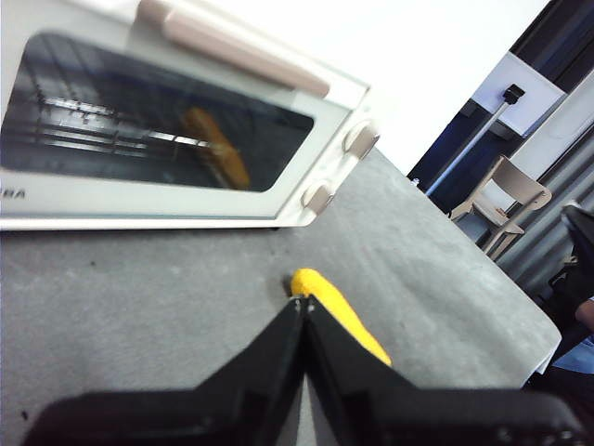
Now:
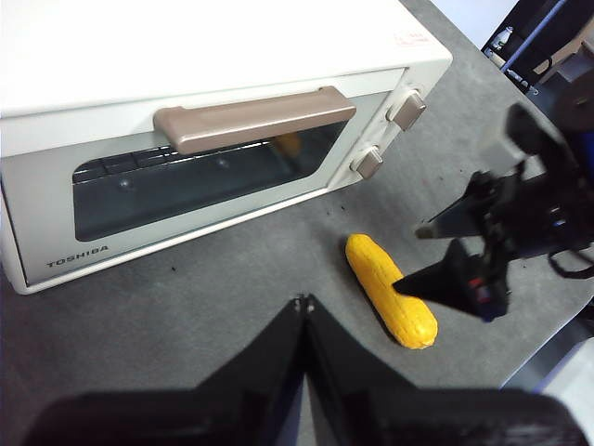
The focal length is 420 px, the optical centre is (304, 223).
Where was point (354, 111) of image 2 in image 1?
[327, 91]
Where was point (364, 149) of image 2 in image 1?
[317, 179]
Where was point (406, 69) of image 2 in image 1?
[367, 90]
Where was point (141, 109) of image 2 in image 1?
out of view
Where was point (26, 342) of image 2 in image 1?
out of view
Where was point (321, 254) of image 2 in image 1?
[265, 286]
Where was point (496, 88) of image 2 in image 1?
[416, 198]
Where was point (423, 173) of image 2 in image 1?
[362, 243]
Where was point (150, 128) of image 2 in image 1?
[131, 19]
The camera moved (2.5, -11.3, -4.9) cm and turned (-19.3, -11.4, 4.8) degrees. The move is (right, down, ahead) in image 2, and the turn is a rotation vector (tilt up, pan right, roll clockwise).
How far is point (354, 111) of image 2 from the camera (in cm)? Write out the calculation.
Same point in image 1: (327, 91)
Lens distortion: small
Without the rotation = (327, 91) rotated by (19.3, 11.4, -4.8) degrees = (406, -105)
Shift in y = -105 − 111 = -216 px
Pixels from centre = -105 − 223 = -328 px
Depth = (focal length × move down − pixels from centre × move ahead) ÷ shift = (420 × (-11.3) − (-328) × (-4.9)) ÷ (-216) = (-4746 − 1607.2) ÷ (-216) = -6353.2 ÷ (-216) = 29.4 cm
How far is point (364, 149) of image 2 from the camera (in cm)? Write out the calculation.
Same point in image 1: (317, 179)
Lens distortion: small
Without the rotation = (317, 179) rotated by (19.3, 11.4, -4.8) degrees = (398, 16)
Shift in y = 16 − 149 = -133 px
Pixels from centre = 16 − 223 = -207 px
Depth = (focal length × move down − pixels from centre × move ahead) ÷ shift = (420 × (-11.3) − (-207) × (-4.9)) ÷ (-133) = (-4746 − 1014.3) ÷ (-133) = -5760.3 ÷ (-133) = 43.3 cm
